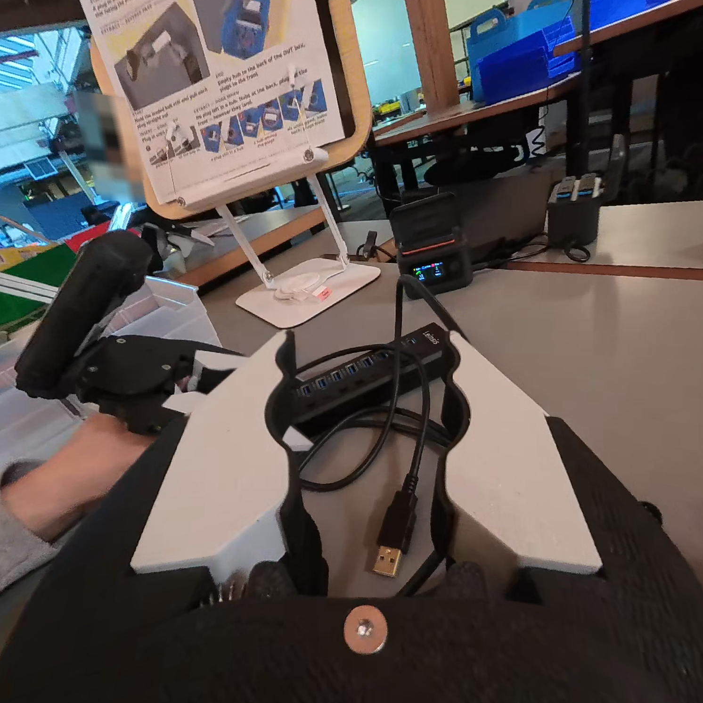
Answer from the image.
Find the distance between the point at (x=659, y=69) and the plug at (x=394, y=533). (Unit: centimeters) 188.7
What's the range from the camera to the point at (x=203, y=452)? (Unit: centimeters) 8.3
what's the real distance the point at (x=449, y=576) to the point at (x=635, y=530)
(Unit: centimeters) 3.5
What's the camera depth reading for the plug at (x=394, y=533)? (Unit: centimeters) 19.2
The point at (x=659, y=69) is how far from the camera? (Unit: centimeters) 131.6
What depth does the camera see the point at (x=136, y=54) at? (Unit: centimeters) 49.1
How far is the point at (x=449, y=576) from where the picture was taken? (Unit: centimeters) 5.8
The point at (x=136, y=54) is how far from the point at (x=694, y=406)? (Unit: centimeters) 66.2
